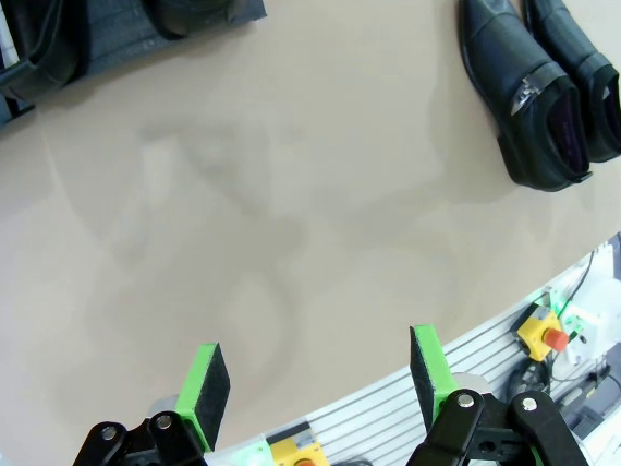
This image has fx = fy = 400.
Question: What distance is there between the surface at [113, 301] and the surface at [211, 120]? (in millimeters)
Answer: Roughly 193 millimeters

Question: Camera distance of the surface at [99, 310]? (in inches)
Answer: Roughly 13.3 inches

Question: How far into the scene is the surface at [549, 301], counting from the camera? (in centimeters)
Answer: Roughly 67.2 centimeters

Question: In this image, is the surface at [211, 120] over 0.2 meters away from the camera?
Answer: Yes

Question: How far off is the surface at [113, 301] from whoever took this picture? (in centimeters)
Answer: Roughly 34.2 centimeters

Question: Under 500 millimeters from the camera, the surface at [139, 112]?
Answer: Yes

